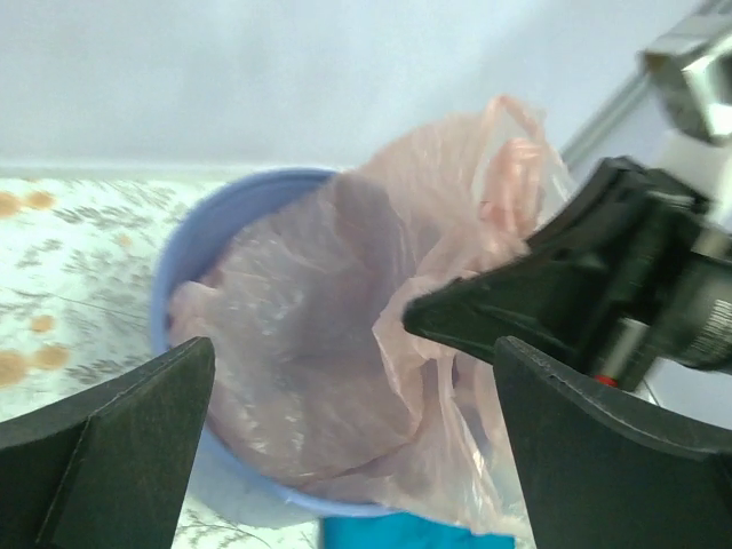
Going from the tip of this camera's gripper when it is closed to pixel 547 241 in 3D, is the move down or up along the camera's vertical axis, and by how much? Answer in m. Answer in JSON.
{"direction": "up", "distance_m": 0.035}

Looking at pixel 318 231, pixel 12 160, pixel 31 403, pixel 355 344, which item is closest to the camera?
pixel 355 344

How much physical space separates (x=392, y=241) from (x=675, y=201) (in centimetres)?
16.4

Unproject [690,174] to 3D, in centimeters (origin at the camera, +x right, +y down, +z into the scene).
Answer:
(12.9, -4.0, 19.5)

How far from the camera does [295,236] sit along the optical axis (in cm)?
35.4

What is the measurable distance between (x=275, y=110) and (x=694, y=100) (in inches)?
21.66

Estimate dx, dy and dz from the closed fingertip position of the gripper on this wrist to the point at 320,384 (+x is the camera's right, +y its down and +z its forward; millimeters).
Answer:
(-26, 49, 159)

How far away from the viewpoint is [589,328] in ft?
0.69

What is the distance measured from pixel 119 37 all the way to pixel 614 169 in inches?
19.78

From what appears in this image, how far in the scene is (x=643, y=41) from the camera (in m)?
0.76

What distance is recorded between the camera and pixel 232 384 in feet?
0.97

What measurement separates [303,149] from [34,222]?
358 mm

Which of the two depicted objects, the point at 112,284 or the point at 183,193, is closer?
the point at 112,284

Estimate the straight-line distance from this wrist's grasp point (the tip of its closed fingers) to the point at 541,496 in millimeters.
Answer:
65

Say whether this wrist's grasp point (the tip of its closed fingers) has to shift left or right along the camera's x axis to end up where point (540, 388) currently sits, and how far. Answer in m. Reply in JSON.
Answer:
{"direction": "right", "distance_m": 0.043}

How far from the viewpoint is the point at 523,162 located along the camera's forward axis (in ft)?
0.73

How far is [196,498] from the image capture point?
47.1 centimetres

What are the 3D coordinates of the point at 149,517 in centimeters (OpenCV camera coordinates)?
(-4.6, 5.1, 10.2)

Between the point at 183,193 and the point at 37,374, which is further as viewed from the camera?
the point at 183,193

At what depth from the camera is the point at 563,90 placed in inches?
31.64

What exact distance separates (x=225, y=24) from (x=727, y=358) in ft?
1.75

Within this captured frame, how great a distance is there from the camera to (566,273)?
0.684 feet

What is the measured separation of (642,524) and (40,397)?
53.8 cm

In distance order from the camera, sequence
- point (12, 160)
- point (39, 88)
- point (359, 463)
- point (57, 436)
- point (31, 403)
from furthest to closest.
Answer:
point (12, 160)
point (39, 88)
point (31, 403)
point (359, 463)
point (57, 436)

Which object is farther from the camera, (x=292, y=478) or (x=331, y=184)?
(x=331, y=184)

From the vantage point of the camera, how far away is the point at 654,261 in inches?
7.60

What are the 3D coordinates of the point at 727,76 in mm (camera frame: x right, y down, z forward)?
(127, -70, 172)
